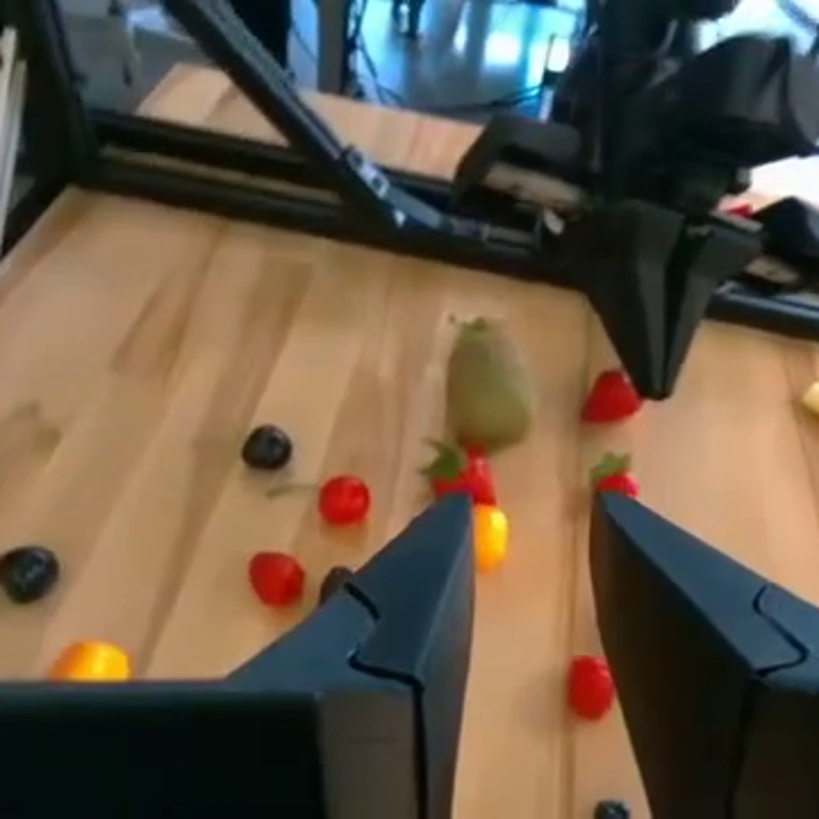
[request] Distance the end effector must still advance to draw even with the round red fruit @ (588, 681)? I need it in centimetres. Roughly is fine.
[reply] 17 centimetres.
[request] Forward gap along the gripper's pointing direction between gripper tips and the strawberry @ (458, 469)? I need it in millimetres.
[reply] 253 millimetres.
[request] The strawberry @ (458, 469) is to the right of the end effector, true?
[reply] Nope.
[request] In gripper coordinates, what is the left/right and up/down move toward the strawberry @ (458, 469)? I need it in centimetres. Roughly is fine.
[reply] 2 centimetres left, then 11 centimetres down.
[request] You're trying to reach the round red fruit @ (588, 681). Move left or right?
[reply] Right.
